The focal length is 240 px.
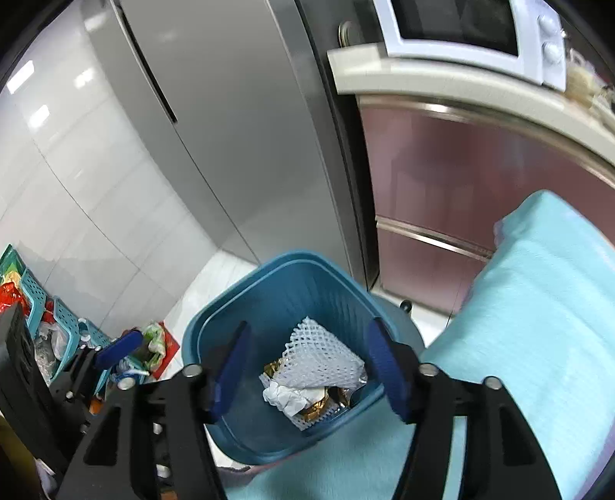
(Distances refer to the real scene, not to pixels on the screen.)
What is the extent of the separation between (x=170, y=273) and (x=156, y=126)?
837 mm

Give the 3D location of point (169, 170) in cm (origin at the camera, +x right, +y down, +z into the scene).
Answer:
(-61.1, -36.7, 89.0)

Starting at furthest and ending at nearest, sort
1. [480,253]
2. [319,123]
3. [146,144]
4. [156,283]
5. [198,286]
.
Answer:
[198,286]
[156,283]
[146,144]
[480,253]
[319,123]

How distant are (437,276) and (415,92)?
0.511m

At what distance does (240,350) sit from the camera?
0.096 metres

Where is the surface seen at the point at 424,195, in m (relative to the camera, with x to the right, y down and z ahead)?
(0.256, -0.124, 0.466)

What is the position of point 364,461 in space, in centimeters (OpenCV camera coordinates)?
(3.2, 11.6, 8.9)

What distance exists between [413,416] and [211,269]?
145.0 centimetres

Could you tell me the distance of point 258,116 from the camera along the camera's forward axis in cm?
44.0

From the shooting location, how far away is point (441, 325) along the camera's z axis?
74.2 centimetres

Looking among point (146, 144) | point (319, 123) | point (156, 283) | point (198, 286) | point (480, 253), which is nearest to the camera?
point (319, 123)

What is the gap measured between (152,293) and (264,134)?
1136 millimetres

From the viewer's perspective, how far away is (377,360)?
97mm

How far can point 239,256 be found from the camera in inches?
50.10

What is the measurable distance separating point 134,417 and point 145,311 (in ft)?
4.641

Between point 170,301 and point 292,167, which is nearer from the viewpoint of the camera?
point 292,167

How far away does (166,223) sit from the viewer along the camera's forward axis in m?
1.101

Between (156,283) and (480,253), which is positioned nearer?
(480,253)

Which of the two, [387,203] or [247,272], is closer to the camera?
[387,203]

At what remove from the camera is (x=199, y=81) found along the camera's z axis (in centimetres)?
41.4

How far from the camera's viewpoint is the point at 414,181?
459 millimetres

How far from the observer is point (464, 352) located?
11.1 centimetres

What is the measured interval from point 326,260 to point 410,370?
17.9 centimetres
